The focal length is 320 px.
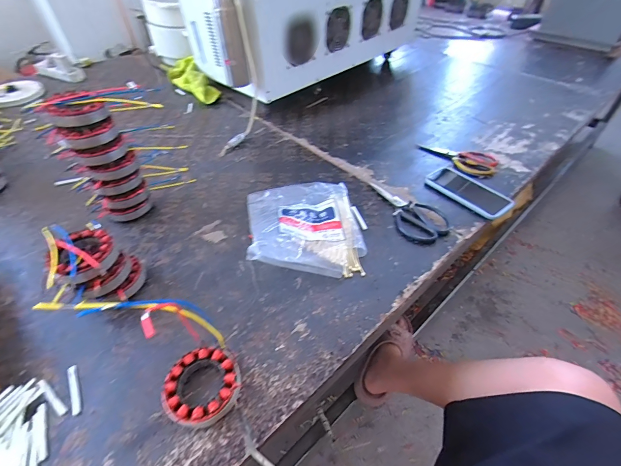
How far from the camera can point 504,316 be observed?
1.042 m

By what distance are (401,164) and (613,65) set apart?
118.1 centimetres

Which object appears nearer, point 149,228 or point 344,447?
point 149,228

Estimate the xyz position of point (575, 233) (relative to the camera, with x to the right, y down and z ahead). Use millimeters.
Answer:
(1058, 1, 1262)

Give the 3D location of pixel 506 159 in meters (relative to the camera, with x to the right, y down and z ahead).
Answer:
(0.466, -0.176, 0.749)

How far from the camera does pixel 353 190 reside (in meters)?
0.673

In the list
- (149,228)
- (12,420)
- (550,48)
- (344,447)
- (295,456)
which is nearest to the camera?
(12,420)

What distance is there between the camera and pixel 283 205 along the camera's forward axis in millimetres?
617

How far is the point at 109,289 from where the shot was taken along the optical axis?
45.5cm

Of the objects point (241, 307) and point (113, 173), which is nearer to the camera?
point (241, 307)

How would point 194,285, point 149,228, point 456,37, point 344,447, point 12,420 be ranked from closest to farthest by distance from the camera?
point 12,420 < point 194,285 < point 149,228 < point 344,447 < point 456,37

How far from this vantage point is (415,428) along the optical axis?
83.3 centimetres

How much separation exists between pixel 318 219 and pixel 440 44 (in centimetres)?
127.9

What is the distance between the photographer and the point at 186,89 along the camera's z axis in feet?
3.343

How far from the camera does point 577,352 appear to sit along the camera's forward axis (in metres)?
0.955

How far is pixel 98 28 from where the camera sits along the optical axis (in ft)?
4.059

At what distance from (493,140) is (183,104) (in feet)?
2.919

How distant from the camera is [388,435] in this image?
831 mm

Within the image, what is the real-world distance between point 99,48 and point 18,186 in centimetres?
88.5

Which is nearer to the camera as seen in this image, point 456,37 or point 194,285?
point 194,285

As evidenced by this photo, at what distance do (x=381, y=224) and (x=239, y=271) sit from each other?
275mm

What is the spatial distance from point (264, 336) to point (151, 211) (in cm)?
36.7

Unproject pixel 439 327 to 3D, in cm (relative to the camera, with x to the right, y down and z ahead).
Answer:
(42.6, 31.1, 103.7)
